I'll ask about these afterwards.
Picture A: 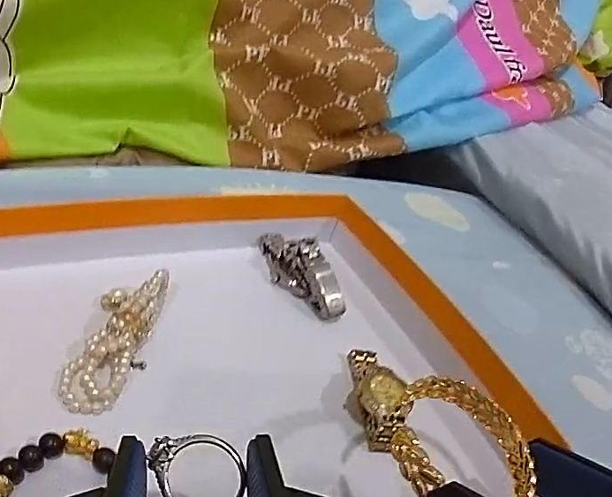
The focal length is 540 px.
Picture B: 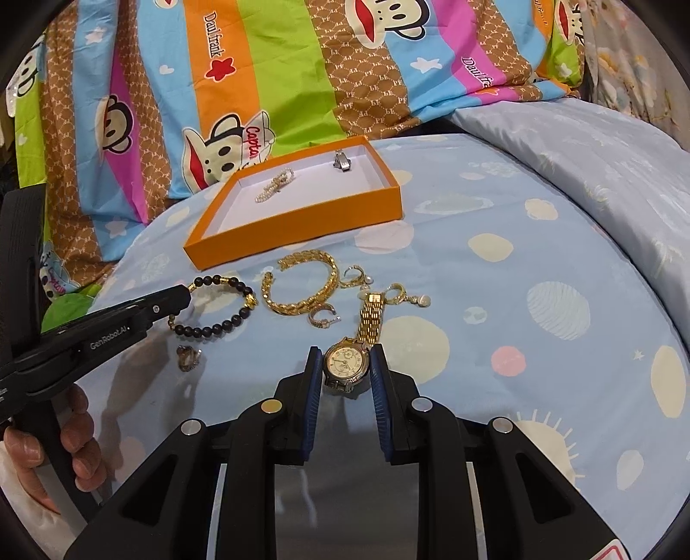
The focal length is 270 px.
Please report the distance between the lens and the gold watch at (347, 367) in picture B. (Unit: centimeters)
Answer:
Roughly 11.7cm.
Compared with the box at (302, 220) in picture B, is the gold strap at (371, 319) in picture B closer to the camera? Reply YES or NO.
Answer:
YES
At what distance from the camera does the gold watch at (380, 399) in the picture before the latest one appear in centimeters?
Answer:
The depth is 19.8cm.
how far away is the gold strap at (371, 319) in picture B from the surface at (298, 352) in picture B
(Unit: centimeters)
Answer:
Roughly 4.8cm in a straight line.
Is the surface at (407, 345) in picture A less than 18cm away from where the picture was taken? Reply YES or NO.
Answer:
NO
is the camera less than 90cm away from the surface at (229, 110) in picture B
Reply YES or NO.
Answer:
YES
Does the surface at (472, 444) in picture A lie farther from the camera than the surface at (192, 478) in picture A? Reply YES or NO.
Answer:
YES
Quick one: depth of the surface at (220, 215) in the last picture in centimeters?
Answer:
The surface at (220, 215) in the last picture sits about 30.0cm away.
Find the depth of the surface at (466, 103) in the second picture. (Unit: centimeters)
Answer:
About 37.1cm from the camera.
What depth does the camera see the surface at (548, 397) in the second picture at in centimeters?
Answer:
Around 9.8cm.
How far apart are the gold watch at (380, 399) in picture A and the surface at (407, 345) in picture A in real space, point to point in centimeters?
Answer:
Somewhere around 5.5cm.
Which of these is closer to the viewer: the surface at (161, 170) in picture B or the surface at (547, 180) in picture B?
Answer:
That's the surface at (547, 180) in picture B.
